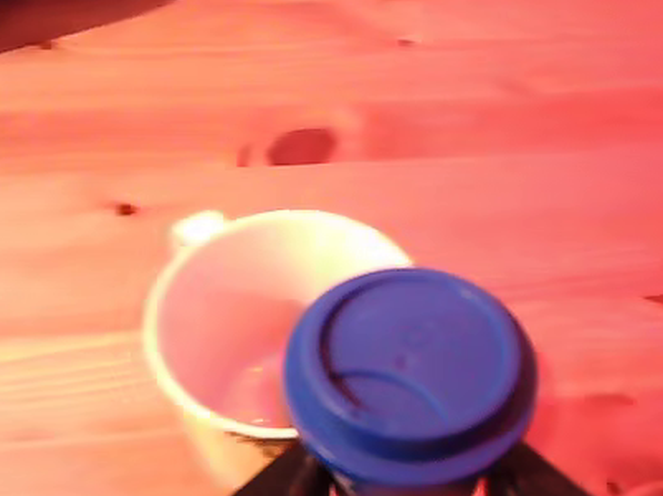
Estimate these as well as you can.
in this photo, which way does the blue capsule have to slide to end up at the open yellow cup: right or left? Format: JSON Answer: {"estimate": "left"}
Is the blue capsule too wide to fit in a gripper that opens to 0.062 m? Format: JSON Answer: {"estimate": false}
When the blue capsule is the comparison point, does the open yellow cup sit closer to the camera or farther from it? Format: JSON Answer: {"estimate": "farther"}
